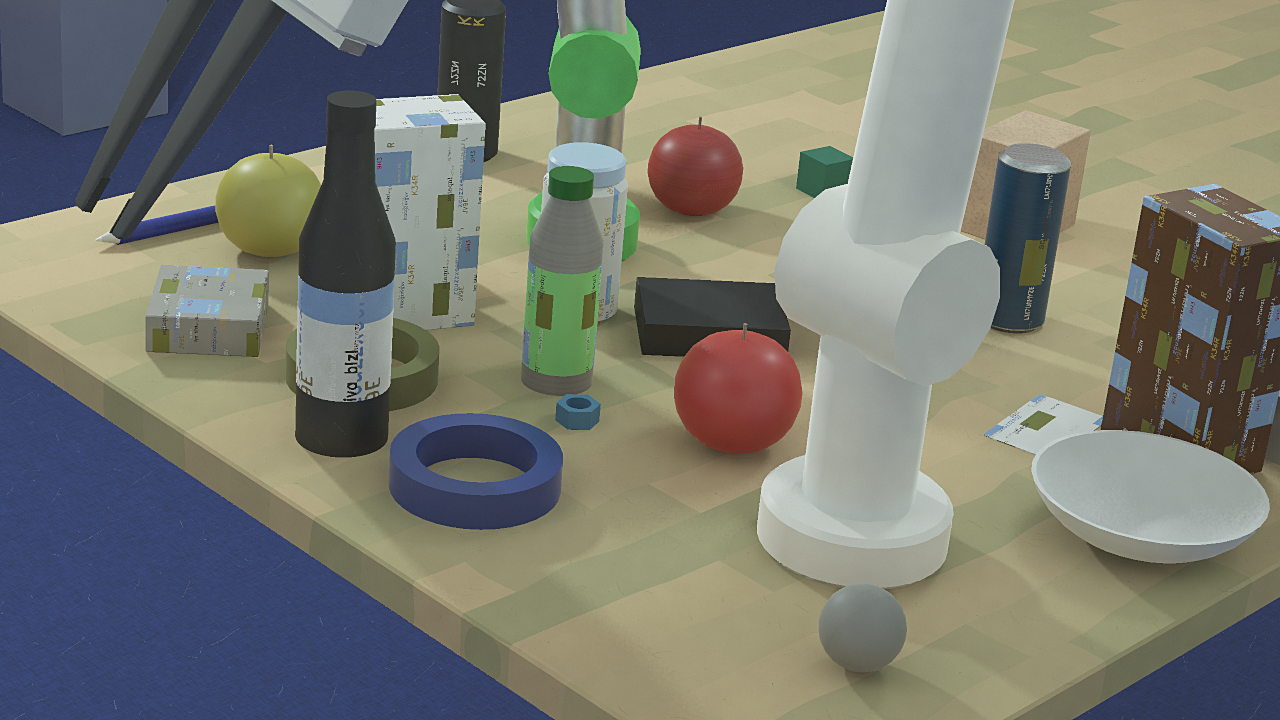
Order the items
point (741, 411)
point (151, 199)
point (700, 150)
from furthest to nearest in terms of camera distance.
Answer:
point (700, 150)
point (741, 411)
point (151, 199)

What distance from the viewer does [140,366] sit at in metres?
1.616

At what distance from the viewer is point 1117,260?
192.7 centimetres

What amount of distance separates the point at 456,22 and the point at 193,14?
37.68 inches

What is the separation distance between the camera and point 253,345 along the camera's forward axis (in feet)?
5.376

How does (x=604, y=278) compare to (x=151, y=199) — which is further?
(x=604, y=278)

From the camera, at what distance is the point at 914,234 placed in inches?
53.32

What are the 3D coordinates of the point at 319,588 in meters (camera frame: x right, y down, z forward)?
(-0.378, 0.270, 2.821)

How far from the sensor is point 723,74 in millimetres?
2265

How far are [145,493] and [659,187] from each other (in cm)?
128.6

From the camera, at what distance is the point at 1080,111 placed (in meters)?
2.252

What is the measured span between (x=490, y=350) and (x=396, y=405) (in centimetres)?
11.7

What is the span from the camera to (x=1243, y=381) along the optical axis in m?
1.558

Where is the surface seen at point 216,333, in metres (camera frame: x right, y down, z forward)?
(-0.289, -0.018, 1.633)

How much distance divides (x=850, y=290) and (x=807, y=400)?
11.66 inches

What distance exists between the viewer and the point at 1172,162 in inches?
84.48

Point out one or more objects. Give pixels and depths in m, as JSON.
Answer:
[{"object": "bottle", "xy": [345, 294], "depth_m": 1.474}]

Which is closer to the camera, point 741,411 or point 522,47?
point 741,411
